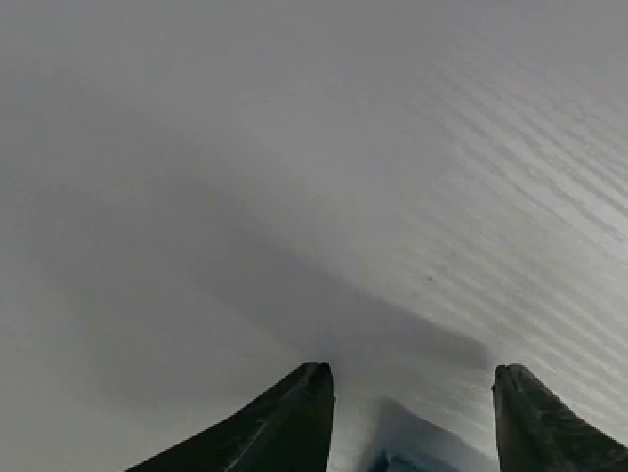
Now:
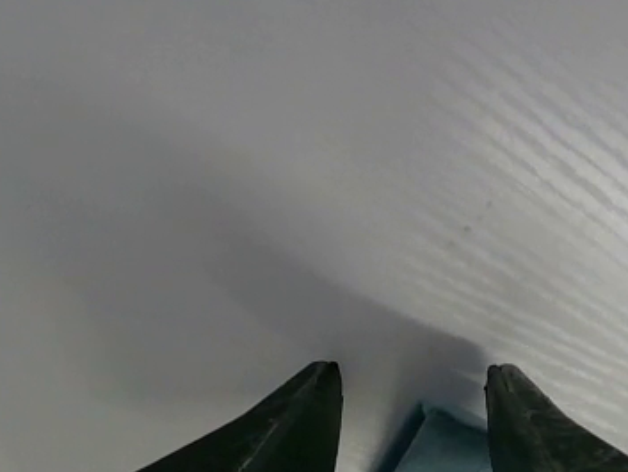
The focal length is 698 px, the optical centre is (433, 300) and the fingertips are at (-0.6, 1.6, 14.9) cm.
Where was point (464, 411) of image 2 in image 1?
[427, 458]
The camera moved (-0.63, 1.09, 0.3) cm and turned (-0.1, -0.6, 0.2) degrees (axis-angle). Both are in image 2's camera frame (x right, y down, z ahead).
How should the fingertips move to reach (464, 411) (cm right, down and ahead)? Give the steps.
In image 1: (427, 458)
Lens distortion: small
Corrected for the turn = (427, 458) rotated by (0.1, 0.6, -0.2) degrees = (435, 457)
Disparity in y = 457 − 411 = 46 px
Pixels from centre = 457 − 300 = 157 px
Depth = (focal length × move down − pixels from centre × move ahead) ÷ disparity = (698 × 1.09 − 157 × 0.3) ÷ 46 = (760.82 − 47.1) ÷ 46 = 713.72 ÷ 46 = 15.5 cm
Right of the camera = (x − centre x) × depth ÷ focal length = (464 − 433) × 15.5 ÷ 698 = 0.7 cm
Down from the camera = (y − centre y) × depth ÷ focal length = (411 − 300) × 15.5 ÷ 698 = 2.5 cm
From the fingertips = (right, down, depth) − fingertips = (0.7, 2.5, 15.5) − (-0.6, 1.6, 14.9) = (1.3, 0.9, 0.6) cm
Is that point where the fingertips would close? yes
